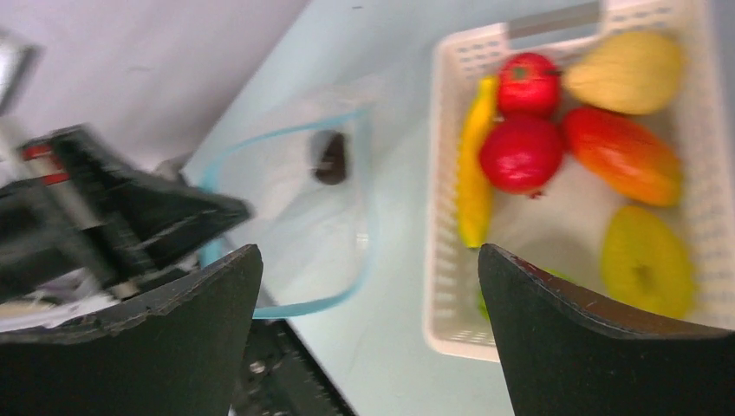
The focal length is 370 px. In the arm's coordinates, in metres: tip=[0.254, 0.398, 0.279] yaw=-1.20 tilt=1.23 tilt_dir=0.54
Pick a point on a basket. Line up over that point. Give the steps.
Basket: pixel (549, 230)
Where the gripper would land: (483, 296)
Error right in the picture ≈ 0.068 m
Error up in the picture ≈ 0.059 m
Picture right, in the arm's axes = (cos(yaw), sin(yaw)) = (cos(-1.20), sin(-1.20)) = (0.362, -0.932)
Picture up, in the arm's axes = (-sin(yaw), cos(yaw)) = (0.932, 0.362)
Move = error right * picture right + error up * picture up = 0.068 * (0.362, -0.932) + 0.059 * (0.932, 0.362) = (0.080, -0.042) m
New position = tip + move = (0.254, 0.398) + (0.080, -0.042) = (0.334, 0.356) m
Distance to move = sqrt(0.080^2 + (-0.042)^2) = 0.090 m
Lined up before the move (within 0.02 m)? 0.090 >= 0.02, so no
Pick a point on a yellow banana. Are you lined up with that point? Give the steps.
Yellow banana: pixel (473, 184)
Where the gripper would land: (483, 296)
Error right in the picture ≈ 0.007 m (as if seen from straight overhead; perspective puts the point's pixel left of the landing spot)
Error up in the picture ≈ 0.104 m
Picture right, in the arm's axes = (cos(yaw), sin(yaw)) = (cos(-1.20), sin(-1.20)) = (0.362, -0.932)
Picture up, in the arm's axes = (-sin(yaw), cos(yaw)) = (0.932, 0.362)
Move = error right * picture right + error up * picture up = 0.007 * (0.362, -0.932) + 0.104 * (0.932, 0.362) = (0.099, 0.031) m
New position = tip + move = (0.254, 0.398) + (0.099, 0.031) = (0.353, 0.429) m
Distance to move = sqrt(0.099^2 + 0.031^2) = 0.104 m
Lined up (within 0.02 m)? 0.104 >= 0.02, so no
